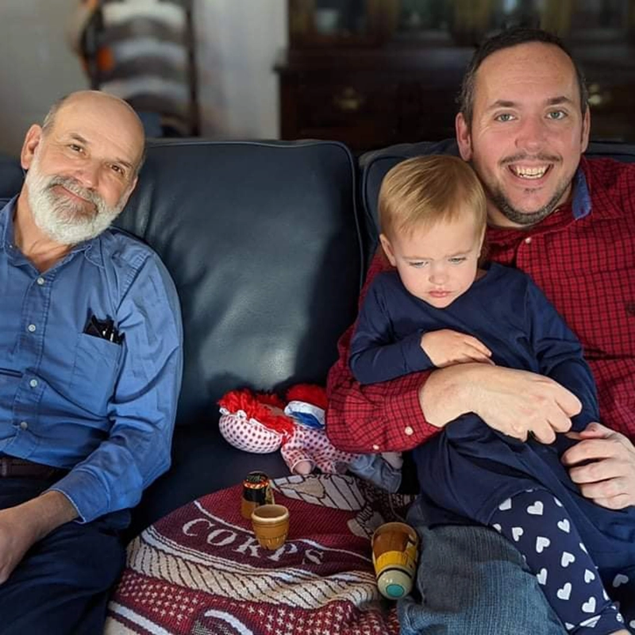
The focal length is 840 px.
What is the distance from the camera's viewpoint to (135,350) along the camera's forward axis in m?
1.58

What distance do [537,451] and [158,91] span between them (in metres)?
3.26

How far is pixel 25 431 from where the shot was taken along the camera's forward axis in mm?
1520

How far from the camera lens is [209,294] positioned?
1783 mm

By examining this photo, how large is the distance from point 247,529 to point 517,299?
2.03ft

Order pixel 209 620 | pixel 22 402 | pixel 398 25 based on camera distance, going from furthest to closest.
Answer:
pixel 398 25, pixel 22 402, pixel 209 620

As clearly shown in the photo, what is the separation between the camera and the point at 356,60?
386cm

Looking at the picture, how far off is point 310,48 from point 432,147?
2258 mm

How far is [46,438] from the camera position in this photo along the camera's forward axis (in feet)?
5.04

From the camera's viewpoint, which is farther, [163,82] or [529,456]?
[163,82]

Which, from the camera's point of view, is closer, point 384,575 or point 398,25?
point 384,575

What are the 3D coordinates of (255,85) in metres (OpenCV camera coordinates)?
(-0.33, -1.23, 4.44)

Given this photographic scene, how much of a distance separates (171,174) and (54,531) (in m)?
0.80

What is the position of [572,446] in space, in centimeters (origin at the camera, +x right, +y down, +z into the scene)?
(42, 21, 136)

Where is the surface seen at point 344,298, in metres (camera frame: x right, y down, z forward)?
(0.06, -0.04, 1.80)

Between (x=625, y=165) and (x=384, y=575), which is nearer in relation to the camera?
(x=384, y=575)

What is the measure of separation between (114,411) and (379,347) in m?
0.52

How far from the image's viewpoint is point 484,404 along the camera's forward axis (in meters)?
1.36

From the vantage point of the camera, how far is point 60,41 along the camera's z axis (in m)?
4.38

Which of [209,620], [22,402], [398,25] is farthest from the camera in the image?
[398,25]

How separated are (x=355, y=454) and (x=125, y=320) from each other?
0.51 m

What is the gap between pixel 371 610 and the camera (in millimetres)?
1264

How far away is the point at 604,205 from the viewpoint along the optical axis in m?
1.60
